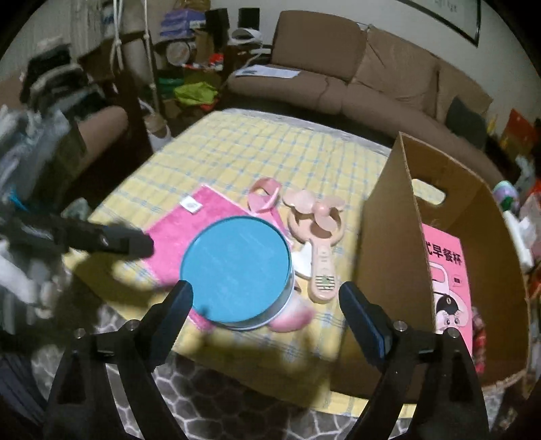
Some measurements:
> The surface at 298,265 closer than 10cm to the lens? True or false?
False.
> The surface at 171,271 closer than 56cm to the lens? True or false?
True.
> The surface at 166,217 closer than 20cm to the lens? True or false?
False.
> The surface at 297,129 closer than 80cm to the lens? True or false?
True.
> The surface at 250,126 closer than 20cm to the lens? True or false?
False.
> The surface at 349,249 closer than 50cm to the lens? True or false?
True.
